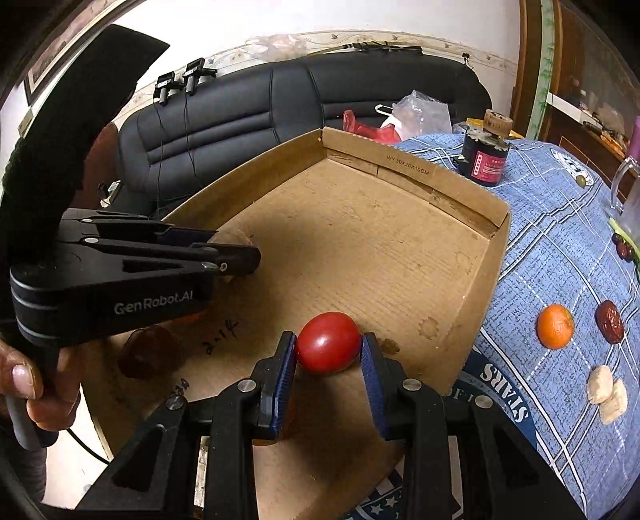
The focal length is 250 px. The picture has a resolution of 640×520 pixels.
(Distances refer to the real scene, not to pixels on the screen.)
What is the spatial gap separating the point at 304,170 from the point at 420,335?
0.196 metres

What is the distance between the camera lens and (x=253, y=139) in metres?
0.845

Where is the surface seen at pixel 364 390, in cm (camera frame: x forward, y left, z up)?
(11.9, -2.0, -6.1)

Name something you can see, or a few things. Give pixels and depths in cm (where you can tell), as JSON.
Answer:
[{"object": "dark date", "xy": [609, 321]}, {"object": "red tomato", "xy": [329, 341], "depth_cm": 10.5}]

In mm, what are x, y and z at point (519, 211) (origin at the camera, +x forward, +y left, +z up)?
(203, -212, 71)

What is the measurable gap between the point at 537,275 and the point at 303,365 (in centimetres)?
20.4

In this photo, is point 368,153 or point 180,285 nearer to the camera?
point 180,285

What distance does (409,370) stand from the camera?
4.90 inches

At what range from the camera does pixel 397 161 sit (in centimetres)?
20.1

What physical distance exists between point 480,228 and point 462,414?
169mm

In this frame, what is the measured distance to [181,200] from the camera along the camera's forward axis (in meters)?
0.924

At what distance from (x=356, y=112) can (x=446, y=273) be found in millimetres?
931

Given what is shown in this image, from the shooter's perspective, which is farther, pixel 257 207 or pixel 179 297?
pixel 257 207

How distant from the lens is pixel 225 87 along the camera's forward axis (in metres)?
0.716

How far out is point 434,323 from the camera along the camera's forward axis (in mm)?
140

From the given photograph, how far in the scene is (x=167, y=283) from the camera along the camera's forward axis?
0.065 m

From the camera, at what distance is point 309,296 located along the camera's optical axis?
0.153m
